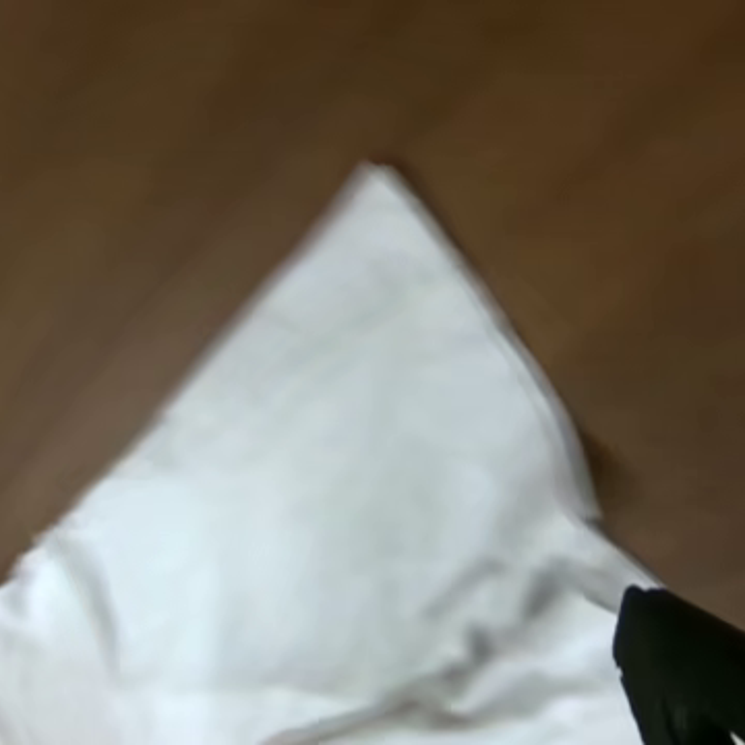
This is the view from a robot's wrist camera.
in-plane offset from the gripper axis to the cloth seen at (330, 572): right: 7 mm / down: 155 mm
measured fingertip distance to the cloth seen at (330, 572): 243 mm
